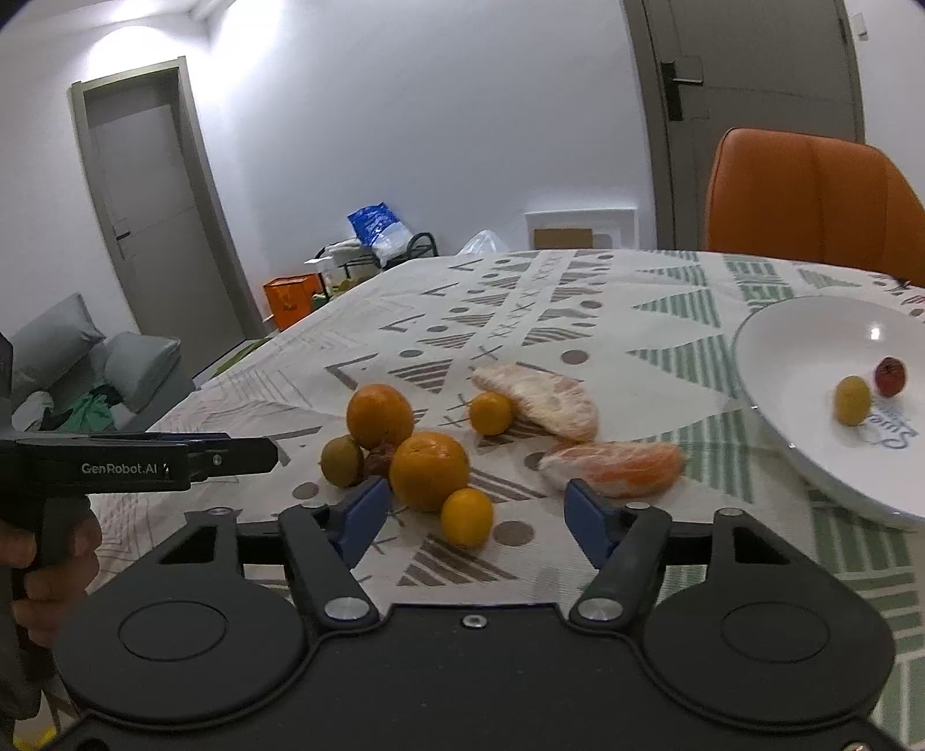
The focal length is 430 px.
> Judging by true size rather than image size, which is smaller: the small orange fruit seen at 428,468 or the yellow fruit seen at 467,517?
the yellow fruit
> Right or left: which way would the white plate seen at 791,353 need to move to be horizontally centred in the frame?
left
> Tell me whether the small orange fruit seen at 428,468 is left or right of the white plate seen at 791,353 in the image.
left
